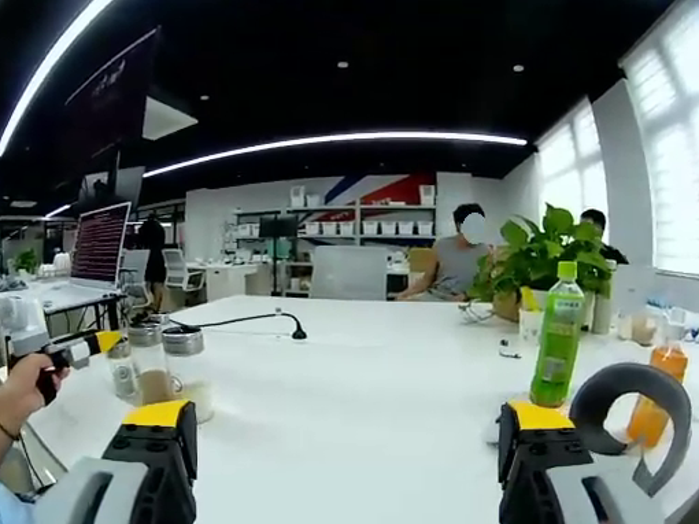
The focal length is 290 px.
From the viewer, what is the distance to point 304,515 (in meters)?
0.175

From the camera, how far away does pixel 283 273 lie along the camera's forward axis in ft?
16.857

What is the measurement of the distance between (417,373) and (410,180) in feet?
17.400

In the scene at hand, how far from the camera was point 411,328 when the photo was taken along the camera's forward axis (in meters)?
0.820

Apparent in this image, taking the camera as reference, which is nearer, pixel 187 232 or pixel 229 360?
pixel 229 360

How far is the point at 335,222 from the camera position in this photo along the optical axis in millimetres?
5546

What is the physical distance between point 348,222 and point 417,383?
5.143m

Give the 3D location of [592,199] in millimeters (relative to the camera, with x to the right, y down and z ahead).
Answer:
(2548, -697, 2186)

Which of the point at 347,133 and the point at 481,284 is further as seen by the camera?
the point at 347,133

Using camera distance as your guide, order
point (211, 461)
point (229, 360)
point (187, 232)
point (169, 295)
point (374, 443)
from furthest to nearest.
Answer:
point (187, 232) > point (169, 295) > point (229, 360) > point (374, 443) > point (211, 461)

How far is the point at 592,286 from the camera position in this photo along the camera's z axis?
1.935 feet

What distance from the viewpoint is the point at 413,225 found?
17.256ft

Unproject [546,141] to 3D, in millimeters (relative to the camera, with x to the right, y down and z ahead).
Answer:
(2782, -1749, 3159)

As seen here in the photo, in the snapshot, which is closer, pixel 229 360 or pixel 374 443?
pixel 374 443

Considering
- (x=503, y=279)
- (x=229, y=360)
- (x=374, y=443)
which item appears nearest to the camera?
(x=374, y=443)

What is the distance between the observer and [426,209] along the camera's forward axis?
5.267m

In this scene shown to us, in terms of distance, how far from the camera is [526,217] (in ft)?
13.333

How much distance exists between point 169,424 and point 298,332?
647 mm

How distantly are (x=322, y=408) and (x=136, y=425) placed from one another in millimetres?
345

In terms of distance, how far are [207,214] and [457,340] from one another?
19.548ft

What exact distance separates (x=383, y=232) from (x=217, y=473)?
5.264 meters

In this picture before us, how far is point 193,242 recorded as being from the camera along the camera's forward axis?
5.465 metres

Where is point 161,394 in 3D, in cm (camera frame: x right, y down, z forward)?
(-26.8, 18.4, 31.4)
